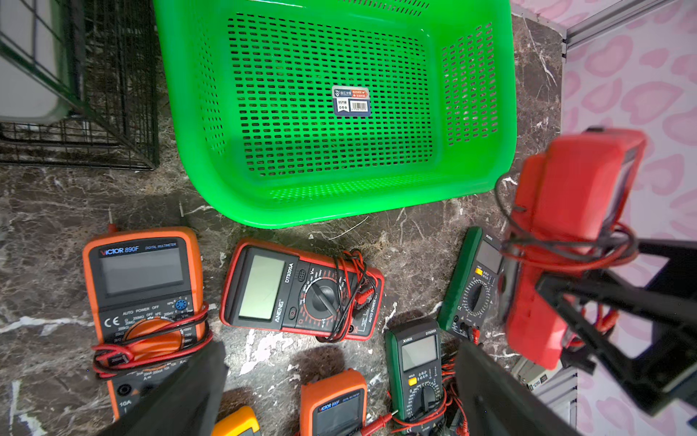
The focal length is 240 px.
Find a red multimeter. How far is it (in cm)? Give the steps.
Position in the image: (281, 293)
Edges: (226, 279), (379, 308)
Apparent size = √((379 − 226)² + (308 − 279)²) = 156 px
Actual size ≈ 18.3 cm
Distance from the camera = focal length × actual size / apparent size = 240 × 18.3 / 156 = 28.2 cm
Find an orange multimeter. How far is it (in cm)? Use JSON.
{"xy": [332, 398], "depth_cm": 27.7}
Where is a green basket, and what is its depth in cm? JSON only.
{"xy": [284, 164], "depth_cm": 28.5}
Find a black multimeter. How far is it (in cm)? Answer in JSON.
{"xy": [412, 341], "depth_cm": 35.0}
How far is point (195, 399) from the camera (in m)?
0.074
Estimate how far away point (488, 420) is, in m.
0.079
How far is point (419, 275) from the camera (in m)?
0.383
